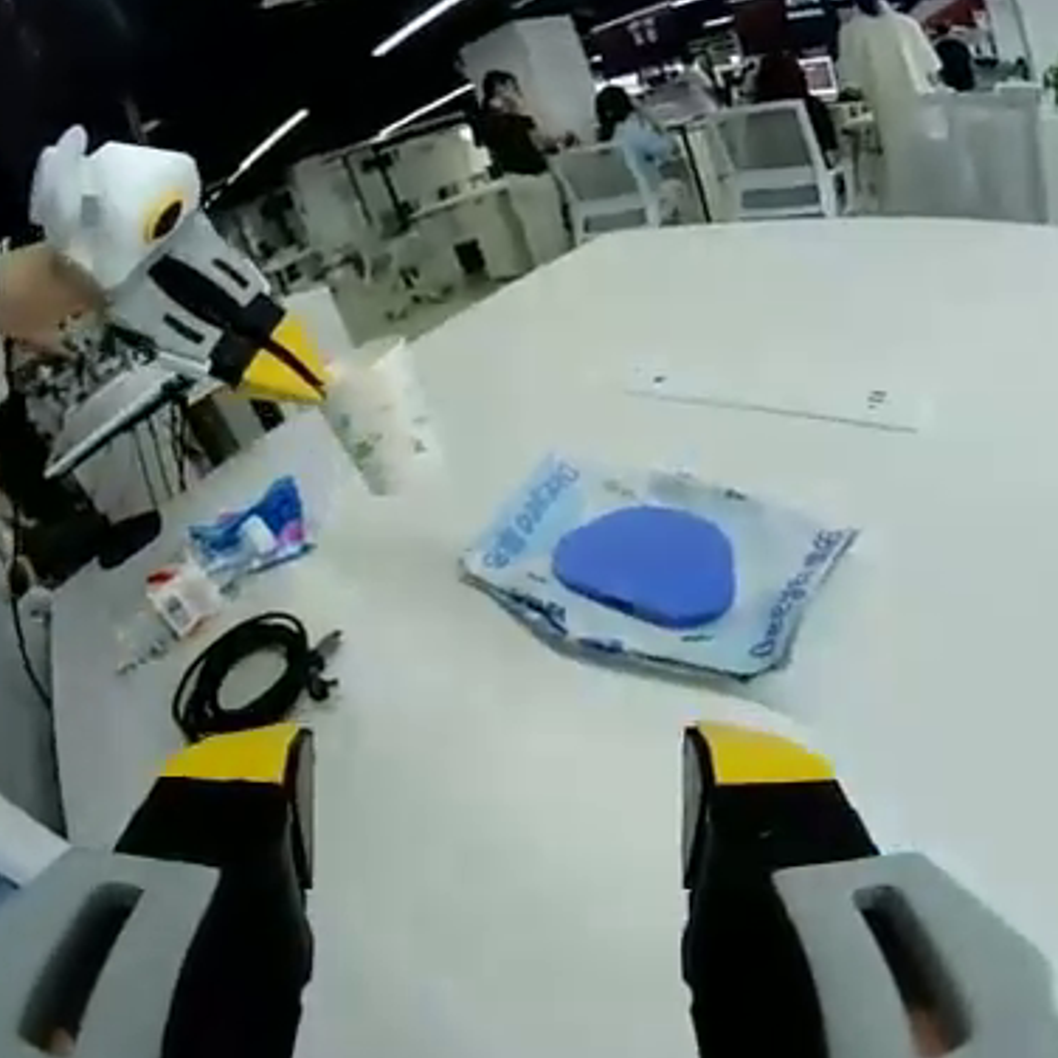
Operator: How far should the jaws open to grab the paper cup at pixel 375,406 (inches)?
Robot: 2.2
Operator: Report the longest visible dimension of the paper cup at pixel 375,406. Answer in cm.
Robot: 8.3
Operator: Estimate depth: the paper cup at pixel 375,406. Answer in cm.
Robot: 33.3
